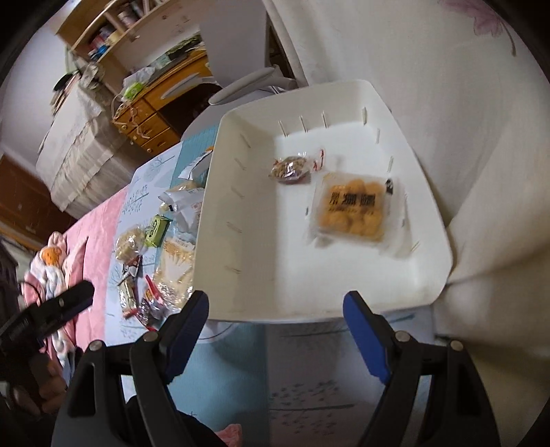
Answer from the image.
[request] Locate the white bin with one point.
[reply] x=241, y=248
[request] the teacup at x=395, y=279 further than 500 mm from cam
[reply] No teacup in this image
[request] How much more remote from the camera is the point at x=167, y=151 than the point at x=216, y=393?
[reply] 272 mm
